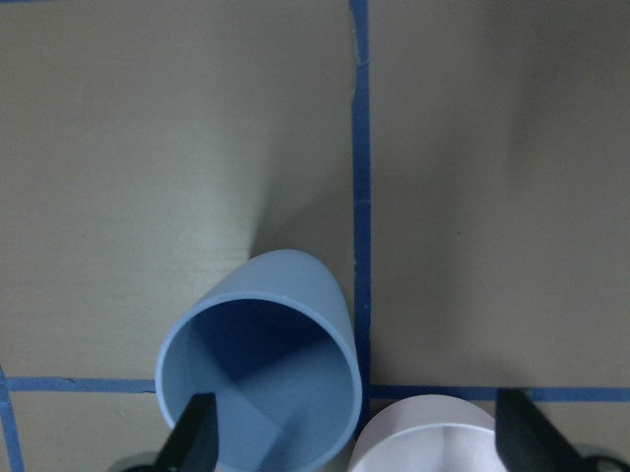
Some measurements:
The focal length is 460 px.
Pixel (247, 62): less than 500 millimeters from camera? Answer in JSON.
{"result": true}
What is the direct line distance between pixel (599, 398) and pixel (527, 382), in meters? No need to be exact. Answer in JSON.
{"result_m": 0.05}
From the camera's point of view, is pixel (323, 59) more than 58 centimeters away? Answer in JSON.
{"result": false}
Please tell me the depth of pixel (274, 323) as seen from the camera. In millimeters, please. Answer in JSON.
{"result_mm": 299}
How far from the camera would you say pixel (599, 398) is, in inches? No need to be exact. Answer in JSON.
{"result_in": 12}
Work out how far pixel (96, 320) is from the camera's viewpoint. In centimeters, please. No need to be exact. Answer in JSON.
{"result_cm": 31}
